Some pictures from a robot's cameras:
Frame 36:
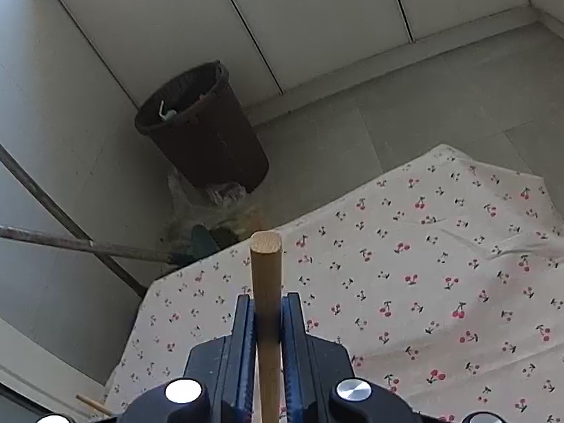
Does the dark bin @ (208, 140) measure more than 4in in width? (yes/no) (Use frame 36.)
Yes.
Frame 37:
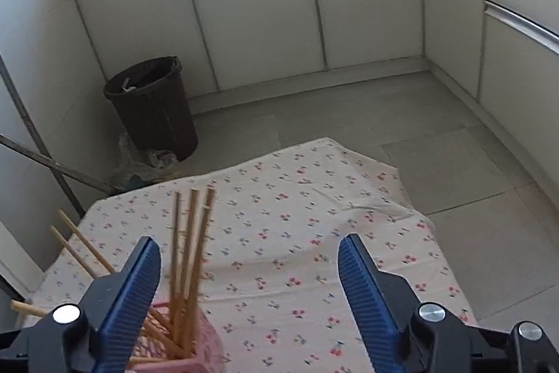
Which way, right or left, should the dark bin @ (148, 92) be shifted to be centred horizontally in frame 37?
Right.
